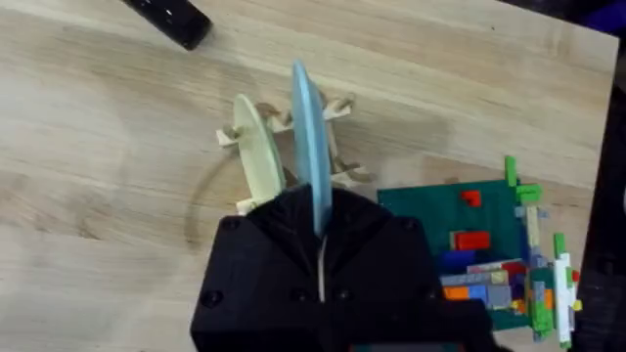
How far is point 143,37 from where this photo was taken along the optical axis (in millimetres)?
325

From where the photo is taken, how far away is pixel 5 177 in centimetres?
30.6

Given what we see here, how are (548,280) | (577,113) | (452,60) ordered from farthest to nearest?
(577,113) > (452,60) > (548,280)

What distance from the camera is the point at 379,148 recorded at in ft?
1.193

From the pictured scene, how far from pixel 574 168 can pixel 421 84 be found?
8.08 inches

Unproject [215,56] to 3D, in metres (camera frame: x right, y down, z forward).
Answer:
(-0.095, -0.108, 0.336)

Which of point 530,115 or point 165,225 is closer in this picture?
point 165,225

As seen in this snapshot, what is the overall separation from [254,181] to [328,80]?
125mm

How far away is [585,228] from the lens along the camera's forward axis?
16.00 inches

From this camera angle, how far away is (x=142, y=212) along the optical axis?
0.324 metres

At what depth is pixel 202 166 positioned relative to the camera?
1.095 feet

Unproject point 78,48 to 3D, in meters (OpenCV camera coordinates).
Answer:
(-0.211, -0.108, 0.316)

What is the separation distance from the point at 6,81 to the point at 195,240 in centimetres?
21.0

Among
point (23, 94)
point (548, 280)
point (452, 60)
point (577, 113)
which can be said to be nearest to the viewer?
point (548, 280)

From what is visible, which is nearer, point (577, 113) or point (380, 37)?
point (380, 37)

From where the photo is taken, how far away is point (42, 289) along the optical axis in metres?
0.310

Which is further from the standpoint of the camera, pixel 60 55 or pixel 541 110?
pixel 541 110

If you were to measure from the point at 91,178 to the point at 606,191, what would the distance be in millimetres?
1768

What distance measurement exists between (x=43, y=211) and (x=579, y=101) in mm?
556

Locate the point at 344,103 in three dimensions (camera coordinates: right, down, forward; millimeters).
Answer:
(26, -64, 337)

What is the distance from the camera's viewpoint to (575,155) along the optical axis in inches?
15.91

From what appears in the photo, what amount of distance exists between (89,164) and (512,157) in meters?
0.418

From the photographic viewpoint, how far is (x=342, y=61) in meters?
0.357
